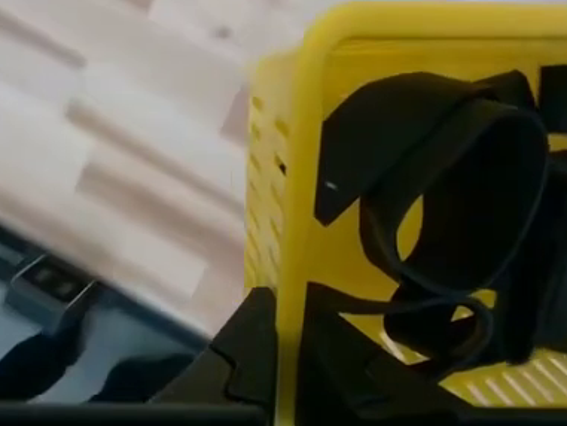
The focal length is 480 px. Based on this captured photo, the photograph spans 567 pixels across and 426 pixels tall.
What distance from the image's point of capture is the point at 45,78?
0.316m

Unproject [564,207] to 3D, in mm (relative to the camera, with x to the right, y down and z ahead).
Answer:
(83, -1, 152)

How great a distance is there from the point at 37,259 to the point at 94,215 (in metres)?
0.055

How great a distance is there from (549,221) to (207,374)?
128 mm

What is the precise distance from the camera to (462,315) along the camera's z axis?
0.485 ft

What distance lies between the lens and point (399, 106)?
11.7cm

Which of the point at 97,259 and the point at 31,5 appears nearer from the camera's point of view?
the point at 31,5

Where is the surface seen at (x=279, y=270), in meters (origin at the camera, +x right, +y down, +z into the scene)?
(-0.001, 0.010, 0.085)

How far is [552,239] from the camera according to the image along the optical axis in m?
0.154

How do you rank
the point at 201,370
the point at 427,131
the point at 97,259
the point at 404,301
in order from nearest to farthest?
the point at 201,370
the point at 427,131
the point at 404,301
the point at 97,259

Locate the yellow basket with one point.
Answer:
(368, 259)

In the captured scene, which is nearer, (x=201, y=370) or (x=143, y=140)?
(x=201, y=370)

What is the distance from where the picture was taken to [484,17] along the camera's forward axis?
77mm

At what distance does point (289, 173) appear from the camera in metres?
0.076

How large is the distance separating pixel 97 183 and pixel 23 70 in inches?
3.59

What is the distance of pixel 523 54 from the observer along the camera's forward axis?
0.443 ft

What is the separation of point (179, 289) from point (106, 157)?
0.111 meters

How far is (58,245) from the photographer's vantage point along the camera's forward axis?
353mm
